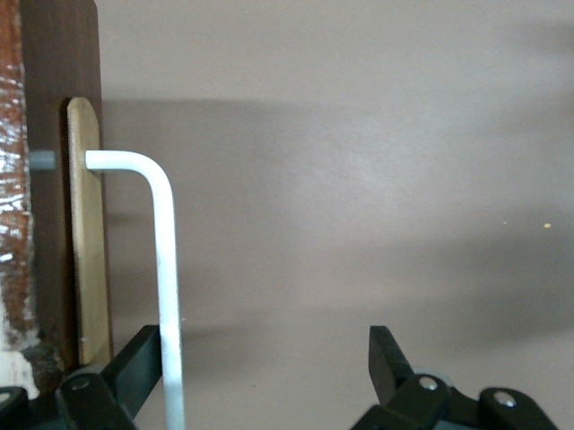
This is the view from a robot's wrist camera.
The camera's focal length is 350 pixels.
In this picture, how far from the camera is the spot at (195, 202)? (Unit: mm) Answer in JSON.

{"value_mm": 282}

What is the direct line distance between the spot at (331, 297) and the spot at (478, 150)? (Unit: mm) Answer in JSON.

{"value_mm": 196}

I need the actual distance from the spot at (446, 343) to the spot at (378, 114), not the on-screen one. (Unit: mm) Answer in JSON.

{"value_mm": 218}

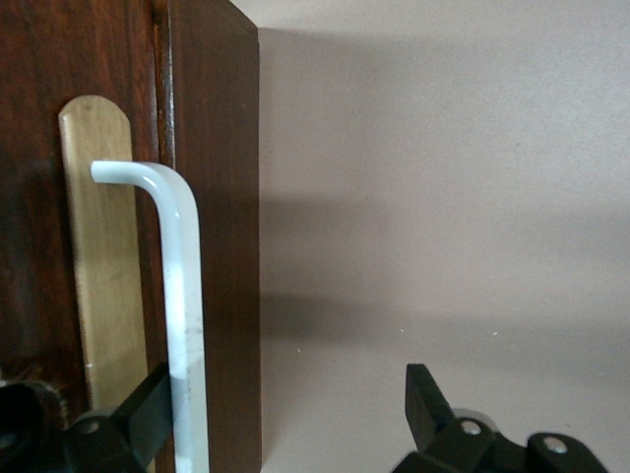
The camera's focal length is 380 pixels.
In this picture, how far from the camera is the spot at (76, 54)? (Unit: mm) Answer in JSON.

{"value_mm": 120}

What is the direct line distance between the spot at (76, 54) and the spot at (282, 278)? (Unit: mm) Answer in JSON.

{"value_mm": 198}

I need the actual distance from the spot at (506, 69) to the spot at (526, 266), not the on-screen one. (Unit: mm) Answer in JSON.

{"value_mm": 125}

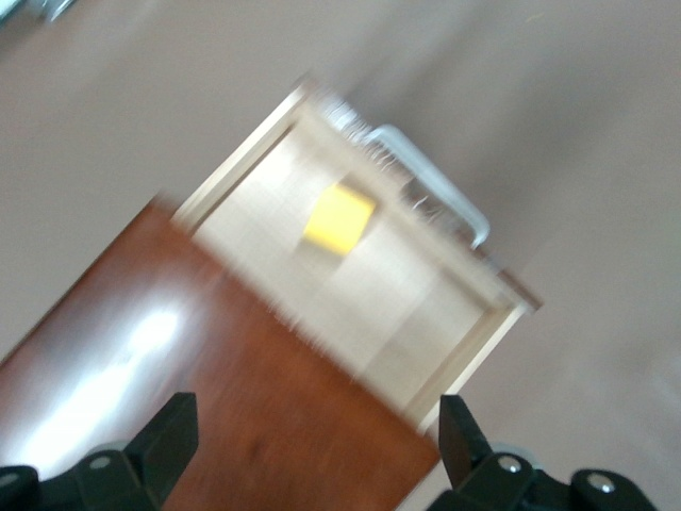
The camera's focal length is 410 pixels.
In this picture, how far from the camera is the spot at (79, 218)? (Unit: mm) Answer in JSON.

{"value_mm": 540}

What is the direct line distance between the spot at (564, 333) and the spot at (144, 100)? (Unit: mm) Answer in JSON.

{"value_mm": 677}

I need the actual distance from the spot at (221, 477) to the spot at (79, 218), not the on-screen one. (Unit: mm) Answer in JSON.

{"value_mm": 391}

